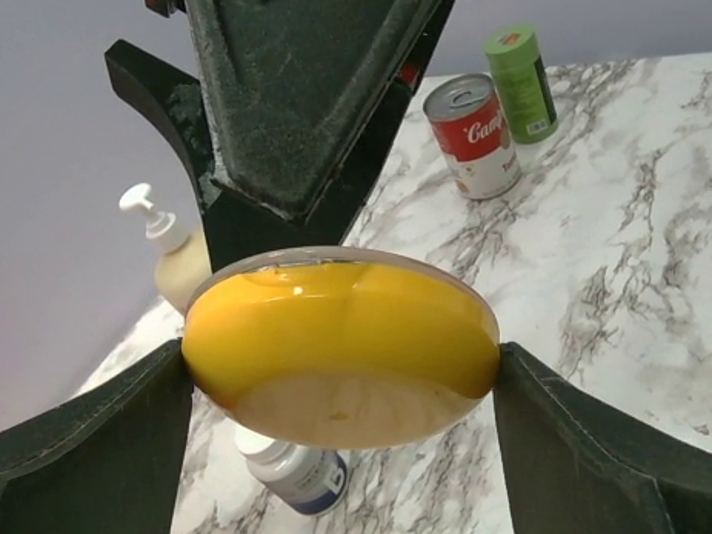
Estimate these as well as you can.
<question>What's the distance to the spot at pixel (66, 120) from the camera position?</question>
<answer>64.5 cm</answer>
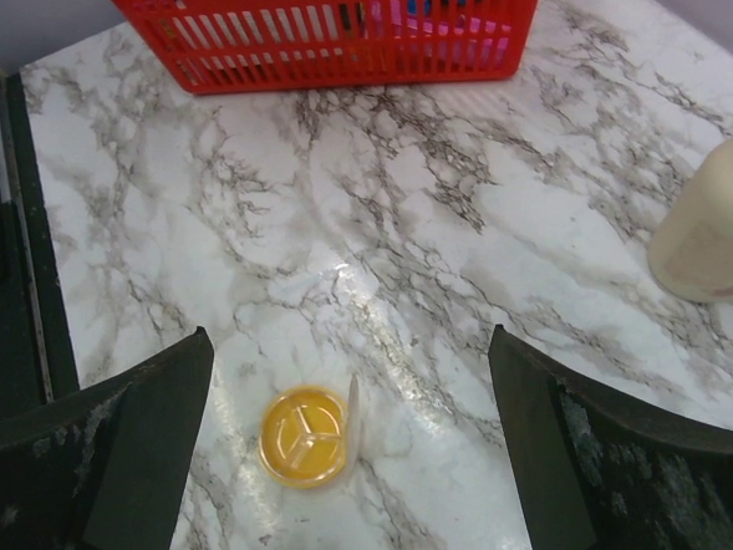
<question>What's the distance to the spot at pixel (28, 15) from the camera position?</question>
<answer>64.5 cm</answer>
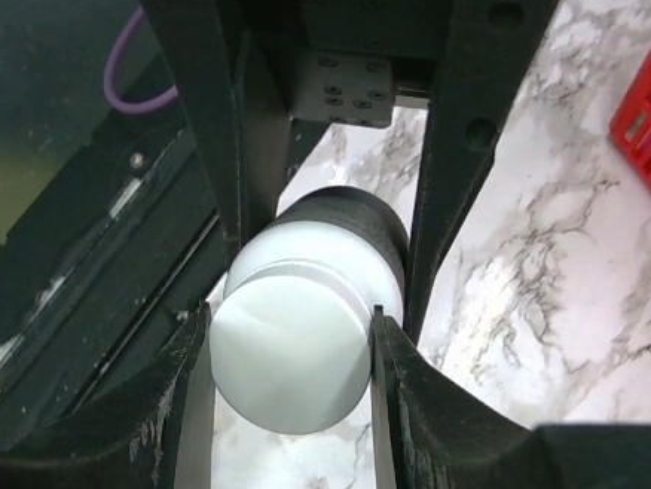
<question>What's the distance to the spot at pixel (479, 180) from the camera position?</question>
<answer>15.9 cm</answer>
